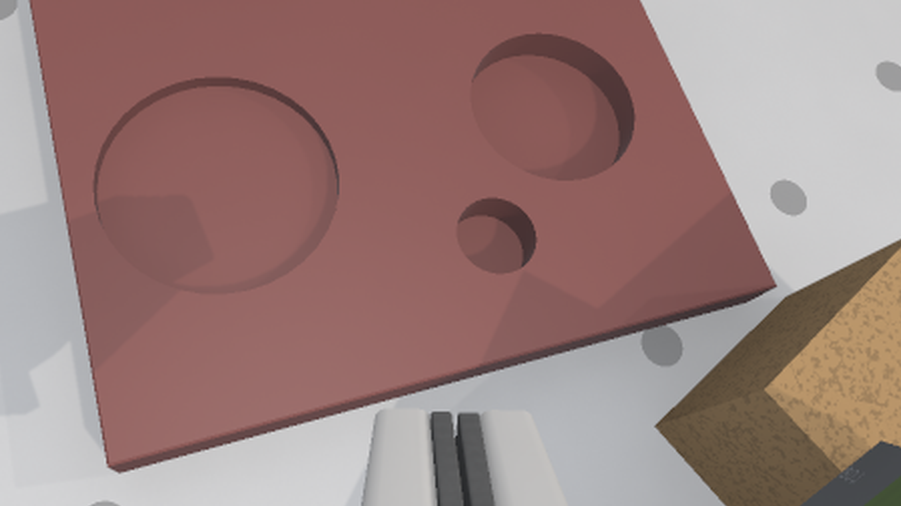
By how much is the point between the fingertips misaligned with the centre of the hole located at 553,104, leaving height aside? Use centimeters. approx. 10.3 cm
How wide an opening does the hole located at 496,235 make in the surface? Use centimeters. approx. 1.9 cm
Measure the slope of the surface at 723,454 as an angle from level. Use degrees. approx. 90°
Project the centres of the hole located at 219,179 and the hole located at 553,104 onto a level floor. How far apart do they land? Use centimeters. approx. 8.4 cm
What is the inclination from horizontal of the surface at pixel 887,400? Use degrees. approx. 0°
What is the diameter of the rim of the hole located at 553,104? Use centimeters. approx. 4.2 cm
